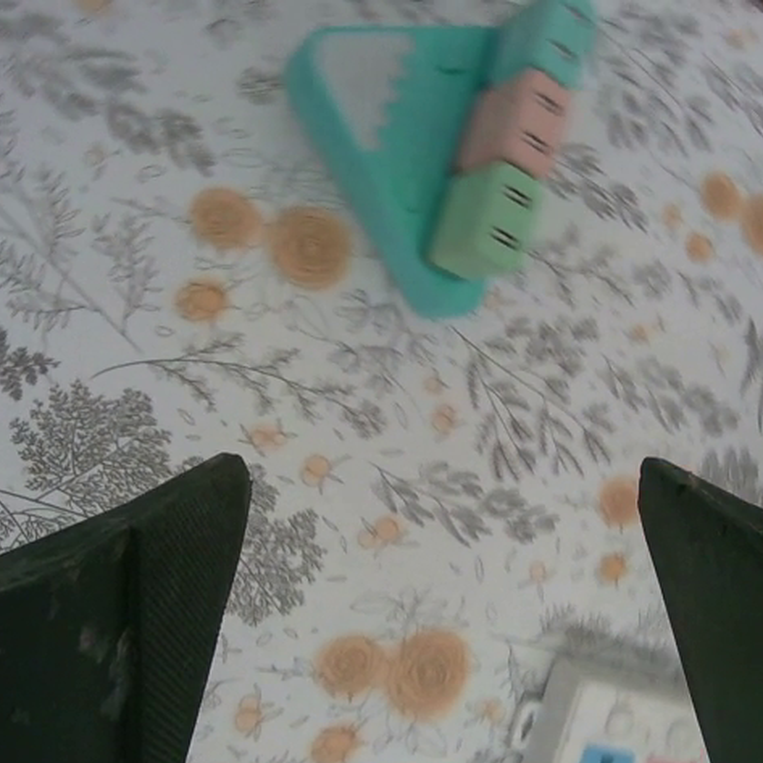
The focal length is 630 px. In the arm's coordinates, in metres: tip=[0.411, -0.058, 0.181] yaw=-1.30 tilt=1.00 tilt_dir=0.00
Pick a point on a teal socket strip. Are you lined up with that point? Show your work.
Teal socket strip: pixel (365, 128)
Going straight down, the gripper lands at: (313, 453)
Gap right in the picture ≈ 0.010 m
Gap up in the picture ≈ 0.138 m
Picture right, in the arm's axes = (cos(yaw), sin(yaw)) = (cos(-1.30), sin(-1.30)) = (0.267, -0.964)
Picture up, in the arm's axes = (-sin(yaw), cos(yaw)) = (0.964, 0.267)
Move = gap right × picture right + gap up × picture up = 0.010 × (0.267, -0.964) + 0.138 × (0.964, 0.267) = (0.136, 0.027) m
Goal = tip + move = (0.411, -0.058) + (0.136, 0.027) = (0.547, -0.031) m
Length of the move = √(0.136² + 0.027²) = 0.139 m
Lined up (within 0.02 m)? 0.139 ≥ 0.02, so no
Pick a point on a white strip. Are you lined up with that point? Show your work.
White strip: pixel (620, 734)
Going straight down, the gripper lands at: (313, 453)
Gap right in the picture ≈ 0.158 m
Gap up in the picture ≈ -0.149 m
Picture right, in the arm's axes = (cos(yaw), sin(yaw)) = (cos(-1.30), sin(-1.30)) = (0.267, -0.964)
Picture up, in the arm's axes = (-sin(yaw), cos(yaw)) = (0.964, 0.267)
Move = gap right × picture right + gap up × picture up = 0.158 × (0.267, -0.964) + (-0.149) × (0.964, 0.267) = (-0.101, -0.192) m
Goal = tip + move = (0.411, -0.058) + (-0.101, -0.192) = (0.310, -0.250) m
Length of the move = √((-0.101)² + (-0.192)²) = 0.217 m
Lined up (within 0.02 m)? 0.217 ≥ 0.02, so no
